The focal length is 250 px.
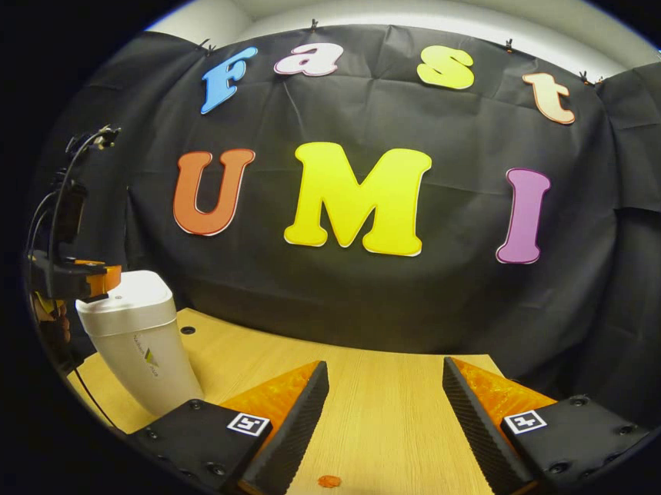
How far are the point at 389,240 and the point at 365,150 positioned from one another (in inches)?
11.01

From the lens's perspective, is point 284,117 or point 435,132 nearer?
point 435,132

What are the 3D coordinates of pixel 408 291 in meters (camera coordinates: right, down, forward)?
(0.195, 0.129, 0.596)

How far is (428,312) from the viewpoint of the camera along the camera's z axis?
23.62 inches

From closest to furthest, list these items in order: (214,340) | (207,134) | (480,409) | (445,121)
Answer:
(480,409)
(445,121)
(214,340)
(207,134)

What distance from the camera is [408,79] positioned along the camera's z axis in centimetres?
57.0

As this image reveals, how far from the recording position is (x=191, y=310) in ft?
2.604

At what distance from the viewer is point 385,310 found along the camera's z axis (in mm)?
625

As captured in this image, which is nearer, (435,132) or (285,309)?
(435,132)

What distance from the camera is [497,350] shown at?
0.556m

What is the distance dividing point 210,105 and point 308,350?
102.3 centimetres

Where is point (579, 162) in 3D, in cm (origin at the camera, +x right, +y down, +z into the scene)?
(71.0, -30.9, 40.0)

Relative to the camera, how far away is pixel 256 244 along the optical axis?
0.674 meters

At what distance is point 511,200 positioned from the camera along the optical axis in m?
0.498

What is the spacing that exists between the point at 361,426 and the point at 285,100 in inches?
38.66

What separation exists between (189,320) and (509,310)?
1.007m

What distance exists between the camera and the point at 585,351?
1.288 ft

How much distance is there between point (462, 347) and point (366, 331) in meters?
0.296

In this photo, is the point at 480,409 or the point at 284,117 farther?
the point at 284,117

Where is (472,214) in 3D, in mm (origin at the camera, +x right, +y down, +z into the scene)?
(349, -96, 533)

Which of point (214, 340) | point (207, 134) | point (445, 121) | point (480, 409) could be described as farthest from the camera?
point (207, 134)

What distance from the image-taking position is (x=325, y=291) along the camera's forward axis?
64.7 centimetres

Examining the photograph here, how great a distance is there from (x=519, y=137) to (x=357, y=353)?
33.59 inches
